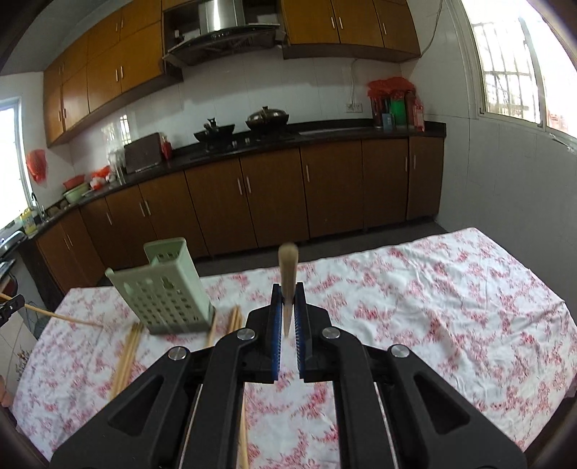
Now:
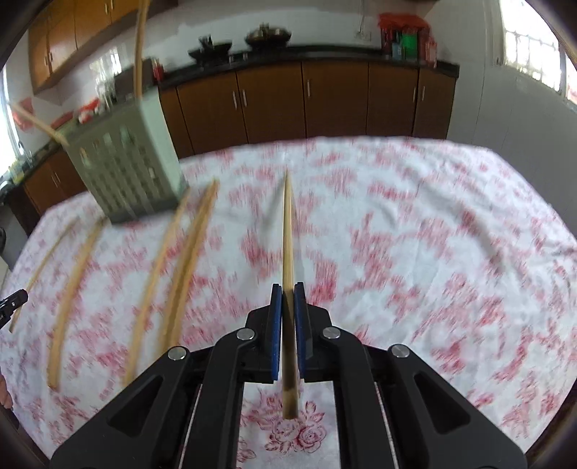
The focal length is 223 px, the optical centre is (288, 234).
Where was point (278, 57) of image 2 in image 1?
[278, 143]
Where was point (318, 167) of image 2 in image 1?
[316, 294]
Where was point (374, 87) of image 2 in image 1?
[368, 164]
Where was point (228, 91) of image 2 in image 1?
[233, 177]
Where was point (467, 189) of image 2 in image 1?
[442, 290]
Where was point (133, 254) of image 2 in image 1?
hidden
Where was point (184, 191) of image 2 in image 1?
[213, 316]
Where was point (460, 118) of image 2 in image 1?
[451, 178]
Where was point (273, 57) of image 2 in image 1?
[274, 143]
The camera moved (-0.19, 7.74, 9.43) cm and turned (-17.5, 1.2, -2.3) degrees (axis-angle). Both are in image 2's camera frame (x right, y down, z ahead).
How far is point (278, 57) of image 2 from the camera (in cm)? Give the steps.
Same point in image 1: (278, 143)
Lens distortion: too large to triangulate
Depth by eye ≈ 97.4 cm
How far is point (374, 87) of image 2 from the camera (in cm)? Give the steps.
Same point in image 1: (368, 164)
Lens distortion: too large to triangulate
Depth by eye ≈ 109.5 cm
